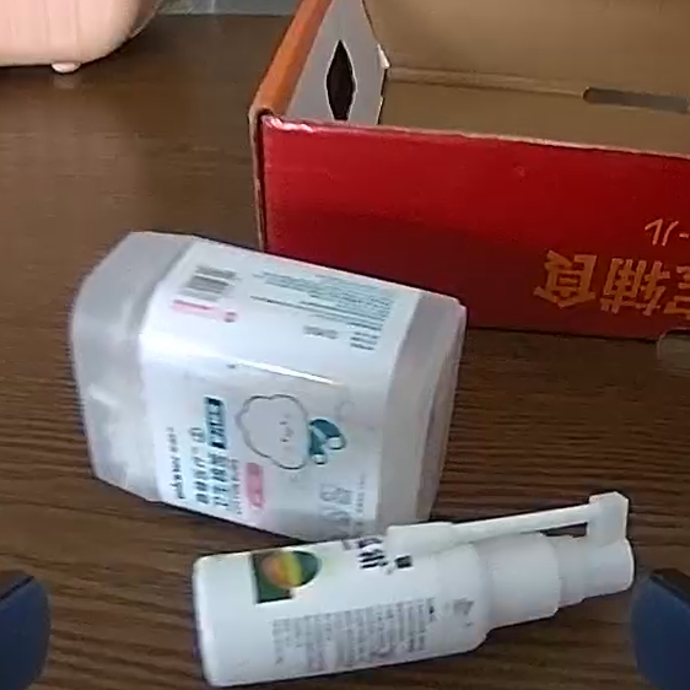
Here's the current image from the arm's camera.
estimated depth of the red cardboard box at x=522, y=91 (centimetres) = 46.9
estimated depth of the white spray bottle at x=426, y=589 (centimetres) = 18.4
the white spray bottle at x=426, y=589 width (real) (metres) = 0.028
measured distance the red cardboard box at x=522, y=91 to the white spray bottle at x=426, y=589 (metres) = 0.349
